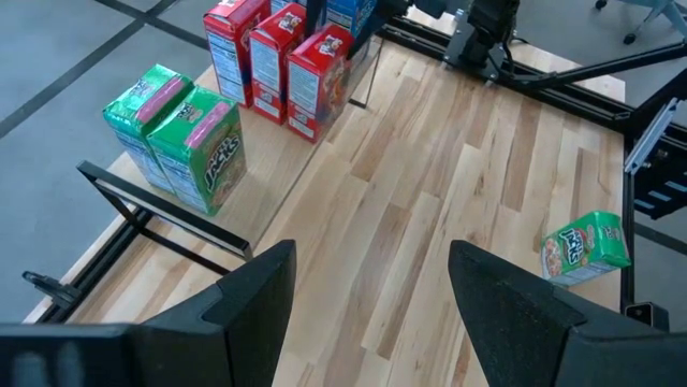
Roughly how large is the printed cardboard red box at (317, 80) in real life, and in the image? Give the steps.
Actual size ~ 12.9 cm
Edge pixels: (311, 139), (323, 27)
Apparent size = sqrt((323 - 311)**2 + (139 - 27)**2) = 113 px
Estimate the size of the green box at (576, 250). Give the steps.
Actual size ~ 12.5 cm
Edge pixels: (542, 263), (623, 234)
Apparent size = sqrt((623 - 542)**2 + (263 - 234)**2) = 86 px
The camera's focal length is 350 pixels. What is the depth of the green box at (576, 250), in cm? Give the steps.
Distance from the camera = focal length * actual size / apparent size = 350 * 12.5 / 86 = 50.9 cm
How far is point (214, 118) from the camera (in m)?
0.301
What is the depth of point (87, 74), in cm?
169.7
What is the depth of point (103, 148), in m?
1.517
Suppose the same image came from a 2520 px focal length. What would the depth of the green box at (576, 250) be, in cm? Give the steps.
Distance from the camera = focal length * actual size / apparent size = 2520 * 12.5 / 86 = 366.3 cm
